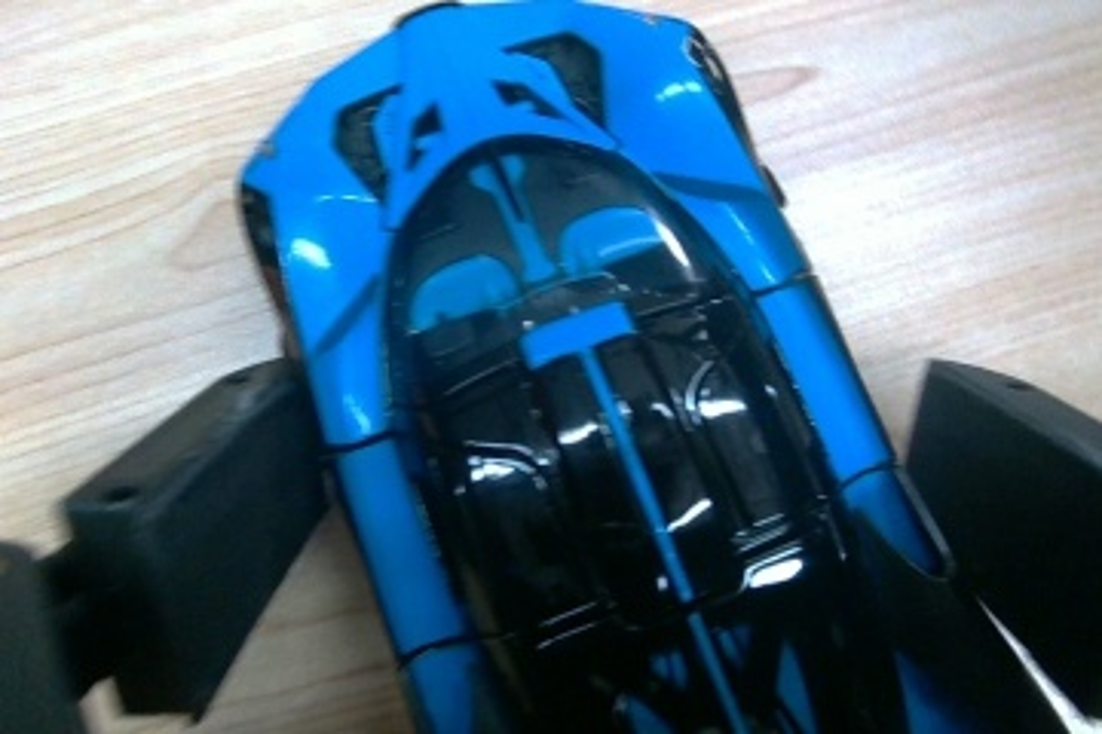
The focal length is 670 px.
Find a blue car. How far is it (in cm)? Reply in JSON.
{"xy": [629, 496], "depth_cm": 6.7}
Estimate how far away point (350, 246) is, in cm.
8.1
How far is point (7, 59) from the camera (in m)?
0.119
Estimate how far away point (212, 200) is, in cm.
11.1
